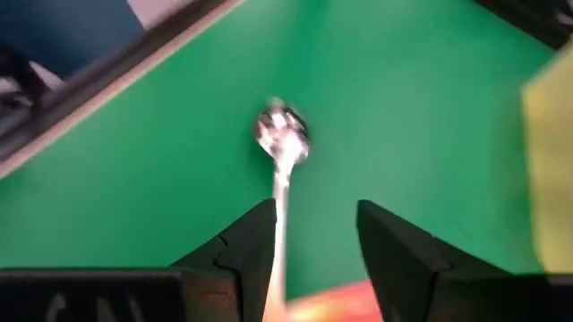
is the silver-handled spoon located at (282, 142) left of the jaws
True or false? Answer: True.
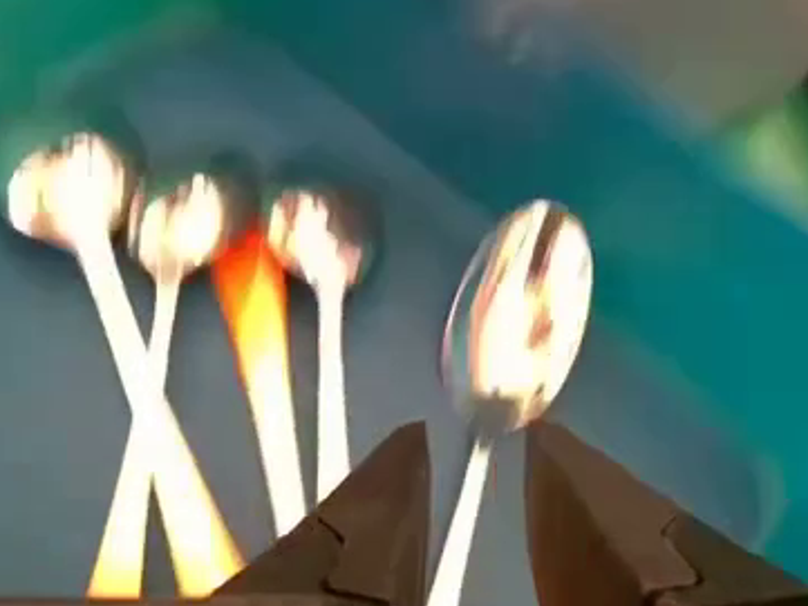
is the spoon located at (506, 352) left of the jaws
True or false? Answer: False.
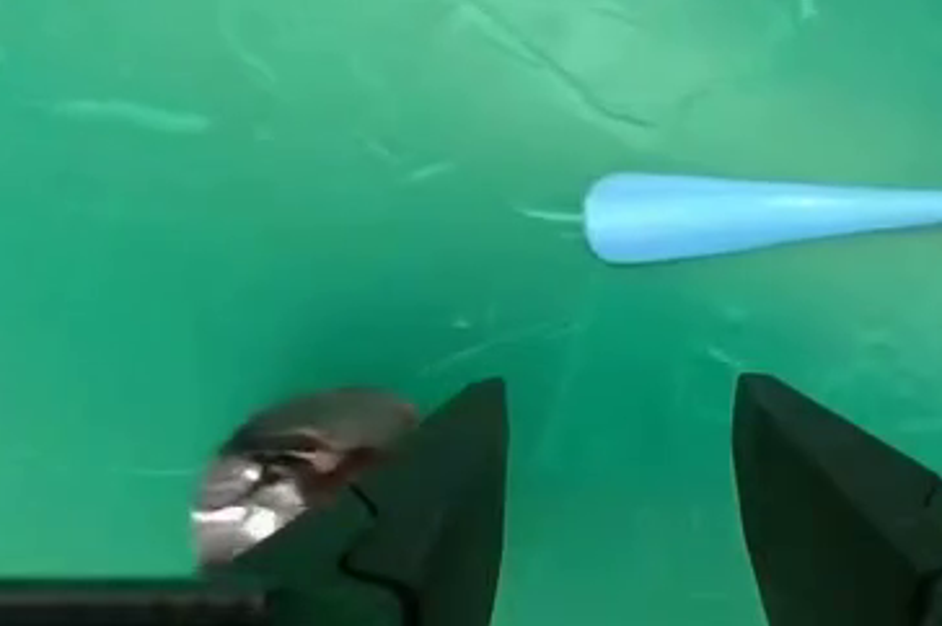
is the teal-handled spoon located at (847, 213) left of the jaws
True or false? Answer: False.
